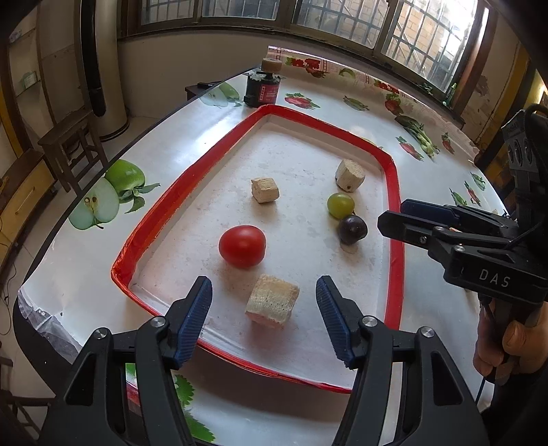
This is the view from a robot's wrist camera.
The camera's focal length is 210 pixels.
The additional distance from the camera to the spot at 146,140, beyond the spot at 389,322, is 7.5 centimeters.
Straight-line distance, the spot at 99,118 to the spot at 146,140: 175.4 centimeters.
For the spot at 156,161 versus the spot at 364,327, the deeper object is the spot at 156,161.
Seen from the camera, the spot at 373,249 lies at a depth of 19.2 centimeters.
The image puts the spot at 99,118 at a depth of 118.8 centimeters.
